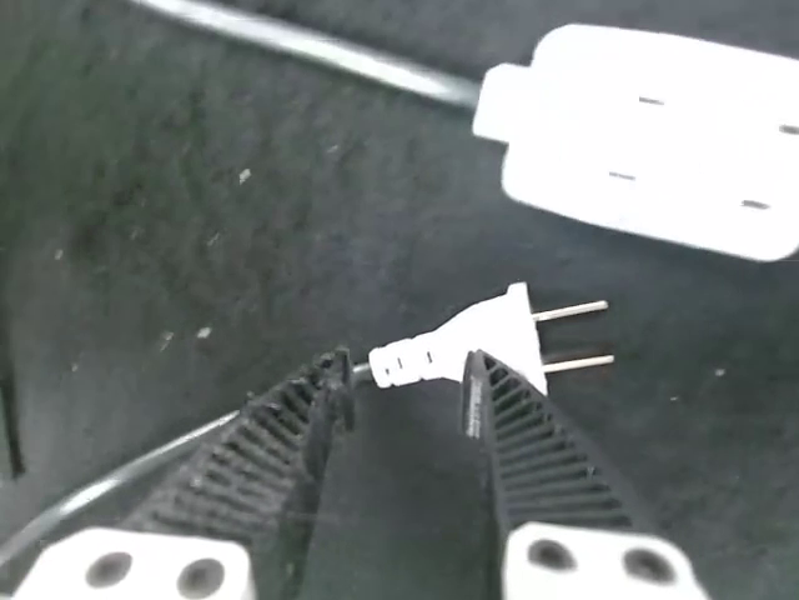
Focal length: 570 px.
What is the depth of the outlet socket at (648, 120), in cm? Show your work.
Real size ≈ 3.5 cm
Edges: (626, 232), (666, 34)
Size in pixels = √((666 − 626)² + (232 − 34)²) = 202 px
Distance from the camera = focal length × real size / size in pixels = 570 × 3.5 / 202 = 9.9 cm
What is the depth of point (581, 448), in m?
0.10
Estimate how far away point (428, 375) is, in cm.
12.9
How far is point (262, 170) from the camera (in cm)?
11.4
